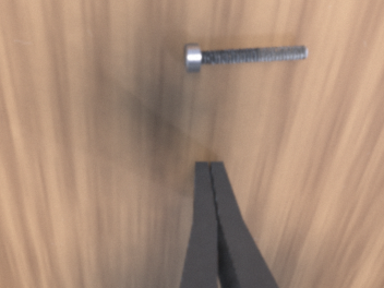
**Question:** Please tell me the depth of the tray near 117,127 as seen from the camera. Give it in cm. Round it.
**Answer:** It's roughly 11cm from the lens.

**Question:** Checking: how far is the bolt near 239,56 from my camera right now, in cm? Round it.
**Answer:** Roughly 10cm from the viewpoint.

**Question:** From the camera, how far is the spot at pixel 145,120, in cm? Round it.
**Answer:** Its depth is about 11cm.

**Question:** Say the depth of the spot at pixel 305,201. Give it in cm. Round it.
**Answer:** Looks like 14cm.

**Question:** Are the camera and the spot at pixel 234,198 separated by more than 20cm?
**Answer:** no

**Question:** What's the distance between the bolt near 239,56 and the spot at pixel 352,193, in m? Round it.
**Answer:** Close to 0.07m.

